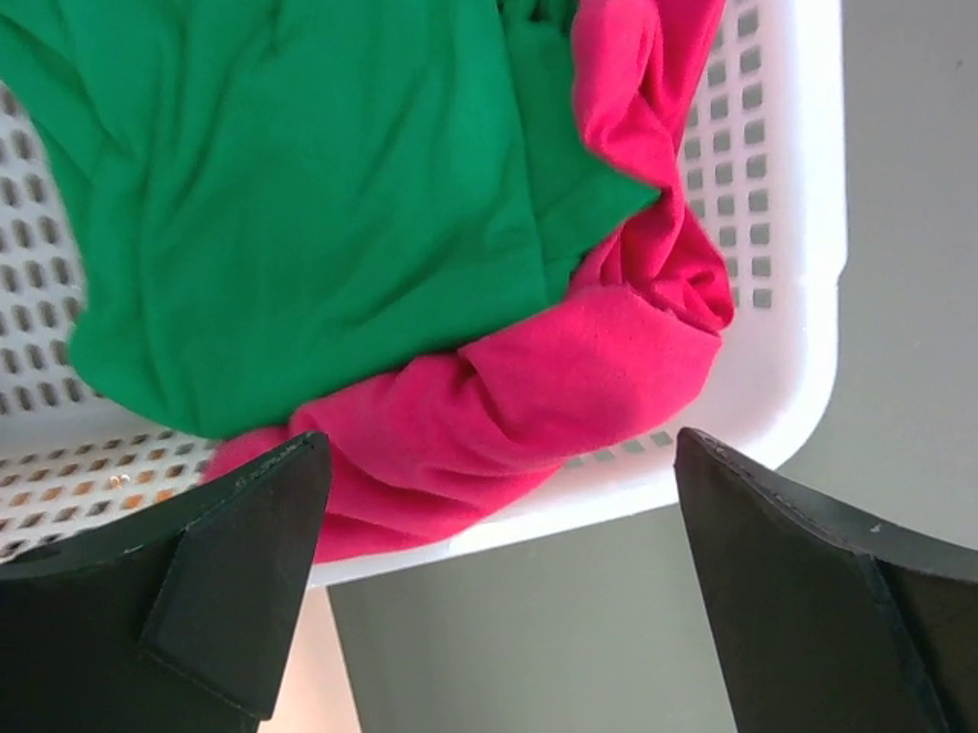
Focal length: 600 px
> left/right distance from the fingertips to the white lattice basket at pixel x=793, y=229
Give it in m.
0.089 meters right
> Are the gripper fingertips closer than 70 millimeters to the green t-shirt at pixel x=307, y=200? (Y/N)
N
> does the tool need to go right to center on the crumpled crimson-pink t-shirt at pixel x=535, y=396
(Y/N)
Y
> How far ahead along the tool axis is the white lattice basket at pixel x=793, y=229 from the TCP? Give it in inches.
~2.7 inches
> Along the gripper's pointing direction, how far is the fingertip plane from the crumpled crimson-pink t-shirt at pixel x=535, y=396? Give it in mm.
~28 millimeters
